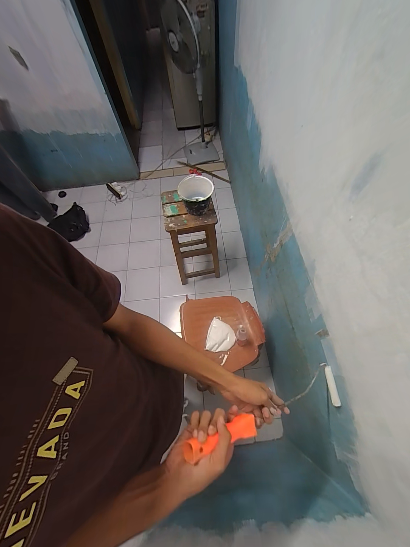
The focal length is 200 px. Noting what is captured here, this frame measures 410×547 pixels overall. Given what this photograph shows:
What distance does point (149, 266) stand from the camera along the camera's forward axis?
181.8cm

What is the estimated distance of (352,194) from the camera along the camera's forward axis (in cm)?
51.4

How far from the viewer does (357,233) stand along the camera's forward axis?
50.8 centimetres

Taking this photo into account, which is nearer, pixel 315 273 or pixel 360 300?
pixel 360 300

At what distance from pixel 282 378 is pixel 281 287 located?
0.519 metres

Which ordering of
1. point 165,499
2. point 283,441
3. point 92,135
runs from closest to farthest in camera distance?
1. point 165,499
2. point 283,441
3. point 92,135

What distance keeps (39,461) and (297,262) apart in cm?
91.6

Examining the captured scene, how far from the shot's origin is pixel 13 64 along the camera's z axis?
1322 mm

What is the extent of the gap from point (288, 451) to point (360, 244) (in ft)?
3.712

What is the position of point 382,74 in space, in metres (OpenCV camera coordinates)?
(0.363, -0.407, 0.415)

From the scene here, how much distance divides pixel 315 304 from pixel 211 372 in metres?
0.514

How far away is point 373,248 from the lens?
1.548ft

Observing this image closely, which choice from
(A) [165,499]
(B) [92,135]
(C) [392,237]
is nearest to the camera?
(A) [165,499]

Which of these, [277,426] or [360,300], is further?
[277,426]

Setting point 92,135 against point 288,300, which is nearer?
point 288,300

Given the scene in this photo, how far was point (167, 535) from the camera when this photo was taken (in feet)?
1.962

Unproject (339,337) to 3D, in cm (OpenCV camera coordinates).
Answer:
(41.8, 19.8, 63.0)

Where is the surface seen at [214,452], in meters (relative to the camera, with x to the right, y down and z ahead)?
(0.014, 0.274, 0.311)

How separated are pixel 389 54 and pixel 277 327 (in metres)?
1.101

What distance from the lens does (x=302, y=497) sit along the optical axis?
67.4cm

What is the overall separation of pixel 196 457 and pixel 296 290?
765 mm

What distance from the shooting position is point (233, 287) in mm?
1722

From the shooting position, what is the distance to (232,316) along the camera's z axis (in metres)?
1.202
